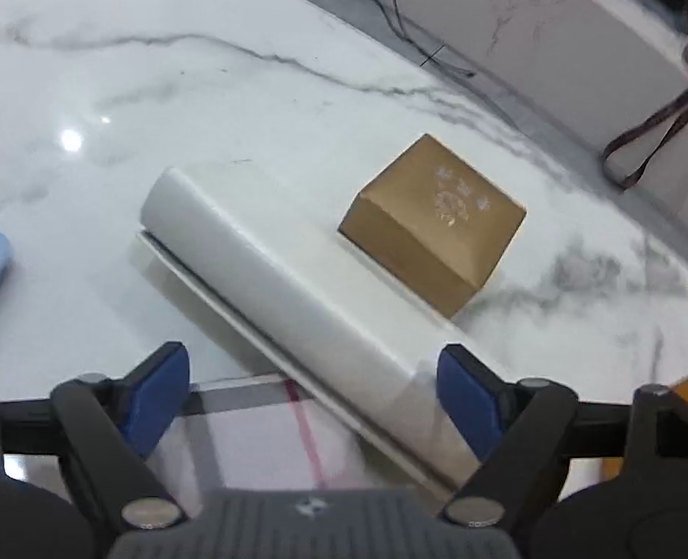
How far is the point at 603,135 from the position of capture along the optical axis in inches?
44.20

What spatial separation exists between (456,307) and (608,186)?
1.075 metres

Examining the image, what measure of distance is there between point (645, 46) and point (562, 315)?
3.229ft

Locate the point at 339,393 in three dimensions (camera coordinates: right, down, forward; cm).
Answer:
(-0.1, 3.6, 17.2)

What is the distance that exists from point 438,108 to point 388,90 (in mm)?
33

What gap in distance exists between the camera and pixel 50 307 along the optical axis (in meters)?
0.176

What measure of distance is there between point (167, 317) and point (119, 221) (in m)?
0.046

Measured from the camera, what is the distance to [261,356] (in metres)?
0.197

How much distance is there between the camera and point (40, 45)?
0.238m

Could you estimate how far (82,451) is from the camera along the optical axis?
6.7 cm

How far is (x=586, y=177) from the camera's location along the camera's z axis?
1094 mm

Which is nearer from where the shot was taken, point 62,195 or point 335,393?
point 335,393

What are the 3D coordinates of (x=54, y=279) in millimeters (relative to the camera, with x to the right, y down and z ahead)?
(-105, 2, 182)

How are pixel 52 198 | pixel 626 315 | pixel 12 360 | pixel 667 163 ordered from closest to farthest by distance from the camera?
pixel 12 360
pixel 52 198
pixel 626 315
pixel 667 163

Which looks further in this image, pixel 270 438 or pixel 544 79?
pixel 544 79

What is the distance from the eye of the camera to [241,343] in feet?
0.646

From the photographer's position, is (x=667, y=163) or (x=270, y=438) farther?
(x=667, y=163)

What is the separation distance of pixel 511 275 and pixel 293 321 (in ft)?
0.455

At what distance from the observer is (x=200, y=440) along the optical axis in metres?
0.154

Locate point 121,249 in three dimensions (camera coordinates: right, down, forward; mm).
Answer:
(-85, -10, 199)

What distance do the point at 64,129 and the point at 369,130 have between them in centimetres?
15.5

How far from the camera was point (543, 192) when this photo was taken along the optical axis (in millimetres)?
312

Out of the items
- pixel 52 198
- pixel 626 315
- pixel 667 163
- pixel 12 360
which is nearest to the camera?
pixel 12 360
